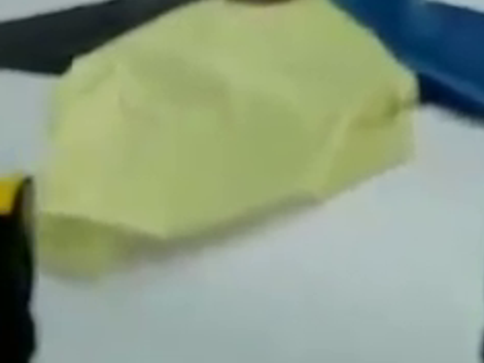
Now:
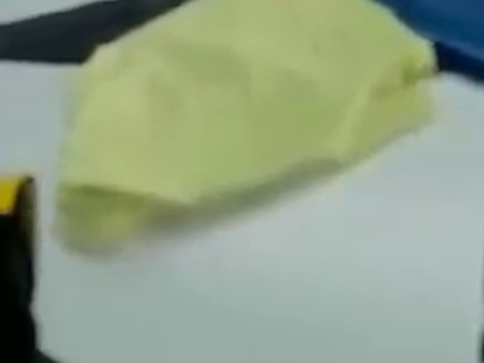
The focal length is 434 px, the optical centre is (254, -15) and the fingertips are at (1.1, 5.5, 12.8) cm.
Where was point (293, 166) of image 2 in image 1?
[270, 202]
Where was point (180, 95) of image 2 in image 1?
[157, 118]
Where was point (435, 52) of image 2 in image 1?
[419, 82]
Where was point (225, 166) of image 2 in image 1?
[201, 199]
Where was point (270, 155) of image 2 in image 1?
[246, 189]
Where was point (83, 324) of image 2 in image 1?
[66, 346]
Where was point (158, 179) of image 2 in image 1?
[133, 210]
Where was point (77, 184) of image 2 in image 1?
[51, 212]
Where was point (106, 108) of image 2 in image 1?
[82, 128]
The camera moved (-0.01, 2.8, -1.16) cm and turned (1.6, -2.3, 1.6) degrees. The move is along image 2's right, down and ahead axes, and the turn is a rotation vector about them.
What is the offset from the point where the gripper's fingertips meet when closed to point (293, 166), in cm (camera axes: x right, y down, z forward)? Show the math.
Same point in image 1: (270, 202)
Lens distortion: too large to triangulate
Depth ≈ 25.9 cm
Right of the camera ≈ 2.5 cm
Down from the camera ≈ 11.5 cm
Offset = (right, down, depth) − fingertips = (2.5, 11.5, 25.9) − (1.1, 5.5, 12.8) = (1.4, 6.0, 13.1) cm
Would the fingertips close on that exact spot? no
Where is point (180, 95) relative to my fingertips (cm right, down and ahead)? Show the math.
Same point in image 1: (157, 118)
Lens distortion: small
Without the rotation = (157, 118) rotated by (-1.6, 2.3, -1.6) degrees = (178, 133)
Shift in y = 133 − 95 = 38 px
Pixels from centre = 133 − (-15) = 148 px
Depth = (focal length × move down − pixels from centre × move ahead) ÷ shift = (434 × 2.8 − 148 × (-1.16)) ÷ 38 = (1215.2 − (-171.68)) ÷ 38 = 1386.88 ÷ 38 = 36.5 cm
Right of the camera ≈ -6.5 cm
Down from the camera ≈ 9.6 cm
Offset = (right, down, depth) − fingertips = (-6.5, 9.6, 36.5) − (1.1, 5.5, 12.8) = (-7.6, 4.1, 23.7) cm
Would the fingertips close on that exact spot? no
